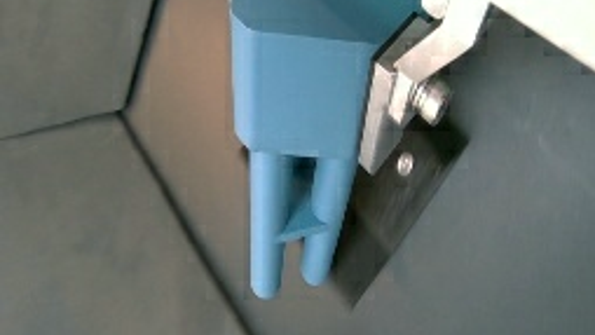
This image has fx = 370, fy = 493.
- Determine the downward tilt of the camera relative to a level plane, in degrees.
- approximately 55 degrees
